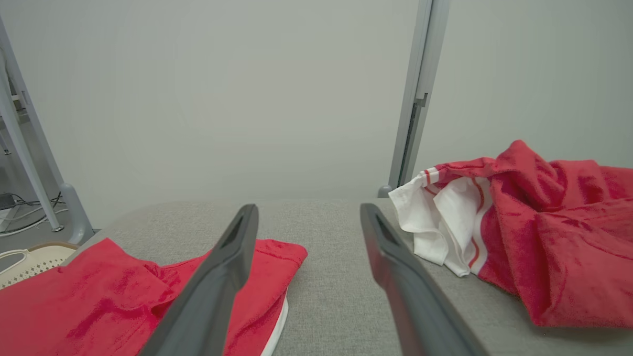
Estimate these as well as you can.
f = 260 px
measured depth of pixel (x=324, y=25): 58.4 centimetres.
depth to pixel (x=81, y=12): 54.4 centimetres.
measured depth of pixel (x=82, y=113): 63.0 centimetres.
